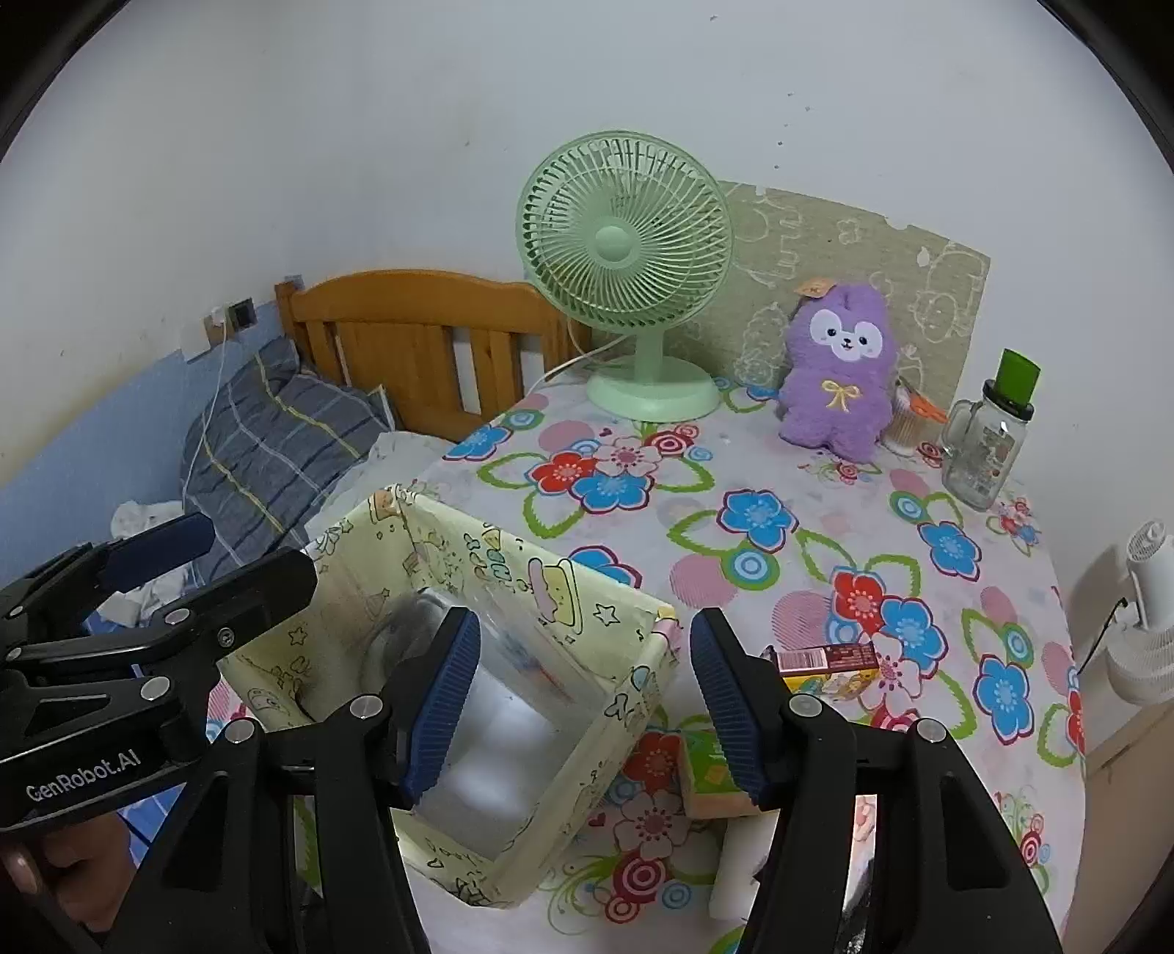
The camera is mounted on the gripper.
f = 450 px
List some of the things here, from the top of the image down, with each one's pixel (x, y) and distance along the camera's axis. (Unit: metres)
- green electric fan: [625, 232], 0.356 m
- wooden headboard: [391, 329], 0.853 m
- purple plush toy: [841, 345], 0.430 m
- small snack box: [838, 672], 0.212 m

